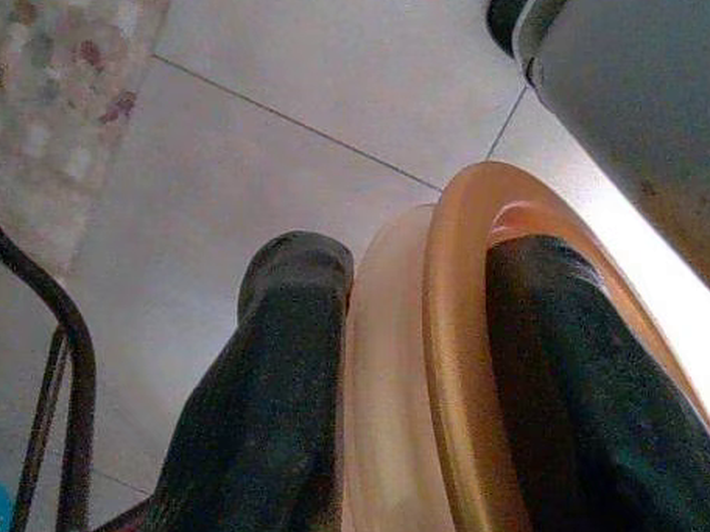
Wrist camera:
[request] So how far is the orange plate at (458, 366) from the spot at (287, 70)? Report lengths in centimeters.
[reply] ~56.6 cm
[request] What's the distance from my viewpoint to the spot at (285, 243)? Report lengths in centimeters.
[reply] Roughly 9.2 cm.
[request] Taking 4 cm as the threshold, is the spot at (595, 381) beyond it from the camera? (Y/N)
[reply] Y
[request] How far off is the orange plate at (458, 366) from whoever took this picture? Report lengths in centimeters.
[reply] 7.4 cm or so.
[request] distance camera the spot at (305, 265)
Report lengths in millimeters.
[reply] Its depth is about 83 mm.
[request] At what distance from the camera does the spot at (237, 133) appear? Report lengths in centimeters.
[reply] 63.1 cm.
